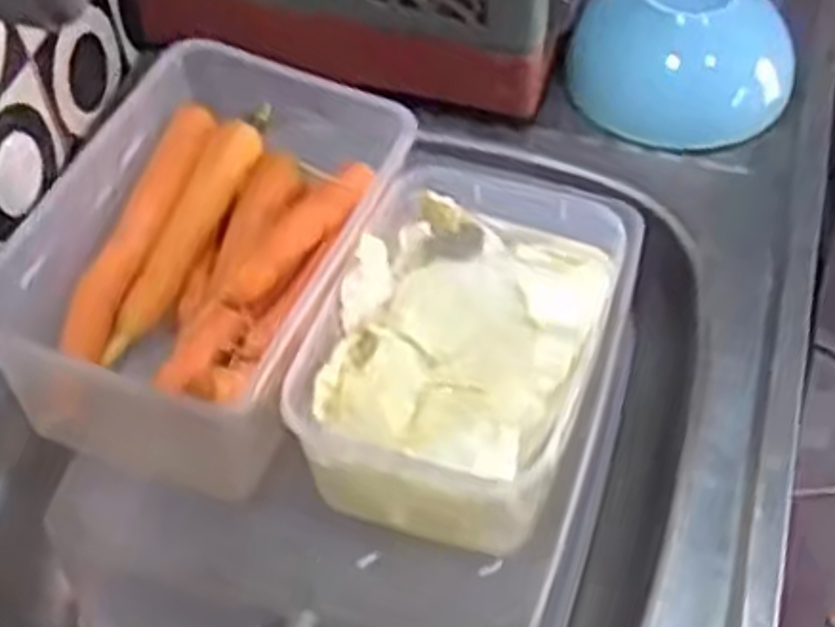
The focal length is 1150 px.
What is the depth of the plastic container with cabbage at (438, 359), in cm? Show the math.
Endpoints: (526, 182), (379, 526)
Real size: about 20.0 cm
Size in pixels = sqrt((526 - 379)^2 + (526 - 182)^2) = 374 px
Distance from the camera = focal length * real size / size in pixels = 1150 * 20.0 / 374 = 61.5 cm
